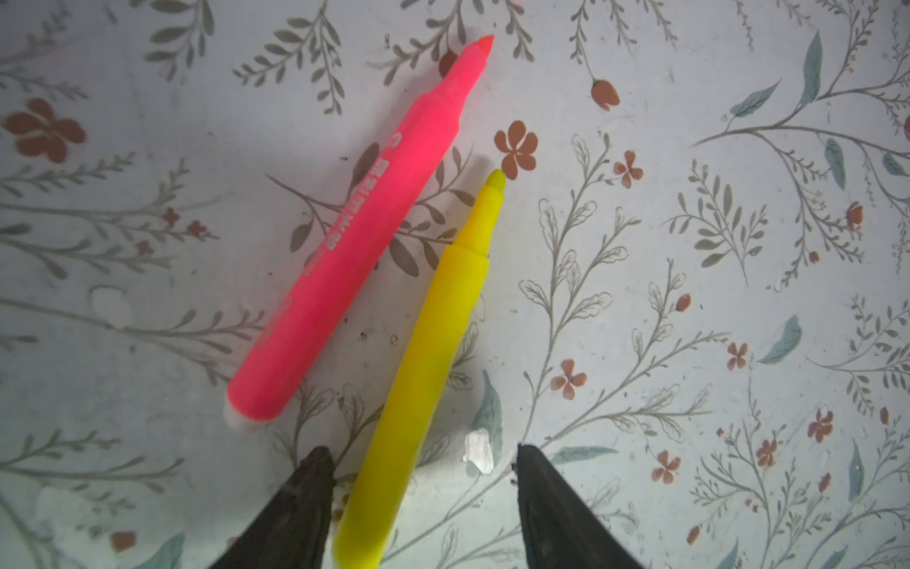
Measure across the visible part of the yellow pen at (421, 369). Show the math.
Real size: about 1.4 cm
Opposite edges: (401, 362), (447, 379)
Apparent size = sqrt((447 - 401)^2 + (379 - 362)^2) = 49 px
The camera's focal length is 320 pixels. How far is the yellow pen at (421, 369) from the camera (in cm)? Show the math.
Depth = focal length * real size / apparent size = 320 * 1.4 / 49 = 9.1 cm
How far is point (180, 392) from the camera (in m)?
0.090
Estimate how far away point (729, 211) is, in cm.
13.0
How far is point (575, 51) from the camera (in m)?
0.109
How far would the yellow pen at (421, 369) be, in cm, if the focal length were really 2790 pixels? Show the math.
Depth = focal length * real size / apparent size = 2790 * 1.4 / 49 = 79.7 cm
